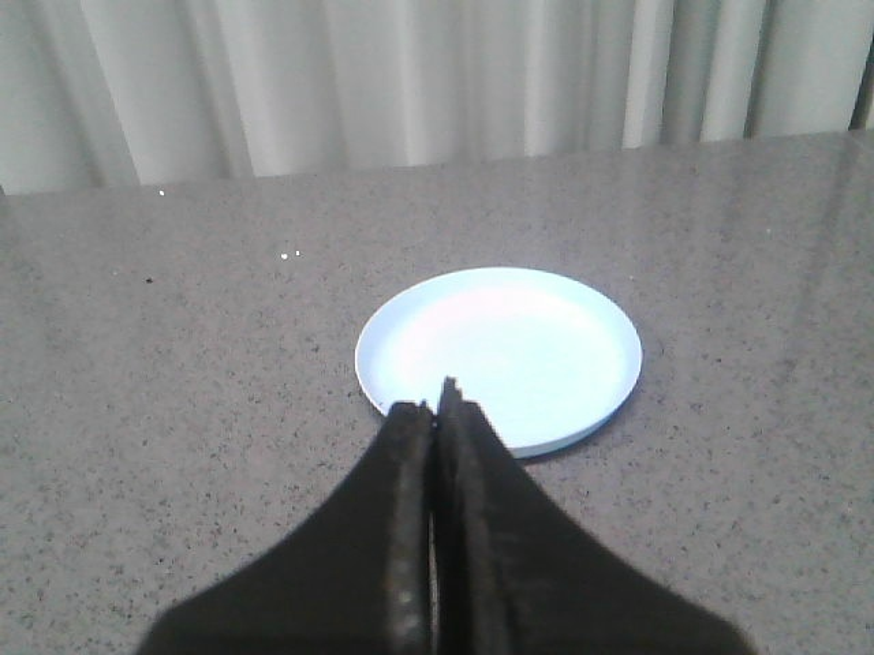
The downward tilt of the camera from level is 37 degrees.
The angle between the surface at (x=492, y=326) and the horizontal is 2 degrees.
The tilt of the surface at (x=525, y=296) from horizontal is 30 degrees.
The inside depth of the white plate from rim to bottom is 18 millimetres.
